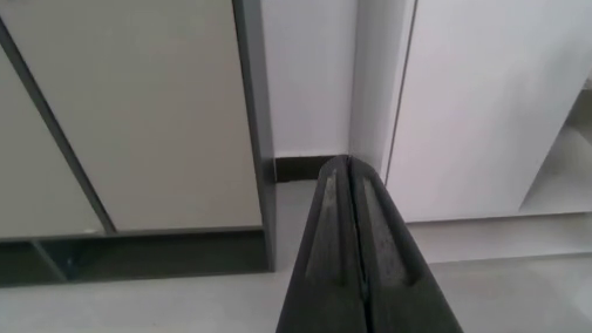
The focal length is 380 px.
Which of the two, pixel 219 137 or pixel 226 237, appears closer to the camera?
pixel 219 137

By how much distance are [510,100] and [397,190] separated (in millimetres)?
187

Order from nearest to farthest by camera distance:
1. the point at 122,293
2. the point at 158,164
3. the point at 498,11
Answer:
the point at 498,11, the point at 158,164, the point at 122,293

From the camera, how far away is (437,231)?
2.272ft

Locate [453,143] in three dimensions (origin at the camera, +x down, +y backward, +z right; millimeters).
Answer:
(-30, -496, 208)

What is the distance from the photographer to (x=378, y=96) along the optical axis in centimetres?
51.4

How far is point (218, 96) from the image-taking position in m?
0.440

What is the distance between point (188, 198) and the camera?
21.03 inches

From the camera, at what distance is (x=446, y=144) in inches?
19.57

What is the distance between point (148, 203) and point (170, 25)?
0.252 m

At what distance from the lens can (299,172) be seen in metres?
0.821

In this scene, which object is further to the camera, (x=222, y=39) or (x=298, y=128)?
(x=298, y=128)

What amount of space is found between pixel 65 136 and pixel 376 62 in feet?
1.302

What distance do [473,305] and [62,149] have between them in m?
0.642

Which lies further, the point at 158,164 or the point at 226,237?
the point at 226,237

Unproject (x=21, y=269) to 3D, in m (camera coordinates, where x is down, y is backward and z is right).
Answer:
(0.169, -0.635, -0.449)

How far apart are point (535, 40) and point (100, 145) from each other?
1.697 feet

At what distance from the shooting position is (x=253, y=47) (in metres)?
0.469

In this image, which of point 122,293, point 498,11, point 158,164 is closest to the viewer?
point 498,11

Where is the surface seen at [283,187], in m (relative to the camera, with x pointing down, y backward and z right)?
(0.045, -0.823, -0.027)

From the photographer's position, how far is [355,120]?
0.683 meters

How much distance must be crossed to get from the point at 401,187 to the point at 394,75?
174 millimetres

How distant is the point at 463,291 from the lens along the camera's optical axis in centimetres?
62.7
